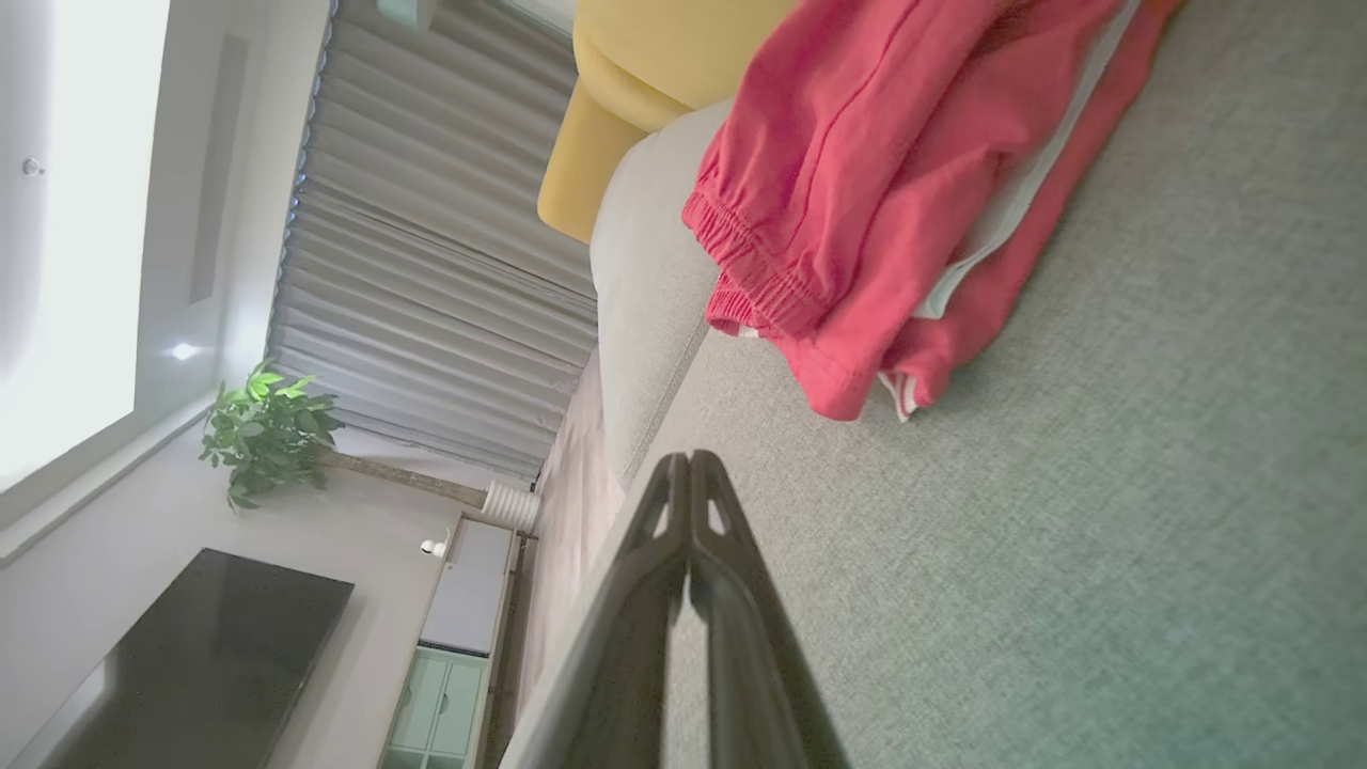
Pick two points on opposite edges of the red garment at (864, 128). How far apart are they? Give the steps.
True size ≈ 11.2 cm
Opposite edges: (751, 62), (1047, 234)
Apparent size = sqrt((1047 - 751)^2 + (234 - 62)^2) = 342 px
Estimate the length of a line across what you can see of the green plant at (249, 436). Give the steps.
True size ≈ 69.8 cm
Opposite edges: (203, 450), (329, 413)
Apparent size = sqrt((329 - 203)^2 + (450 - 413)^2) = 131 px
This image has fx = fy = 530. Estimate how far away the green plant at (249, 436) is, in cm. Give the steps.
Depth = focal length * true size / apparent size = 530 * 69.8 / 131 = 282.4 cm
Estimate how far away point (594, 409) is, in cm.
299.9
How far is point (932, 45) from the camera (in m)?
0.139
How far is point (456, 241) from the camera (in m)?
3.419
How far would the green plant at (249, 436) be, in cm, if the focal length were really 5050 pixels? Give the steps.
Depth = focal length * true size / apparent size = 5050 * 69.8 / 131 = 2690.8 cm
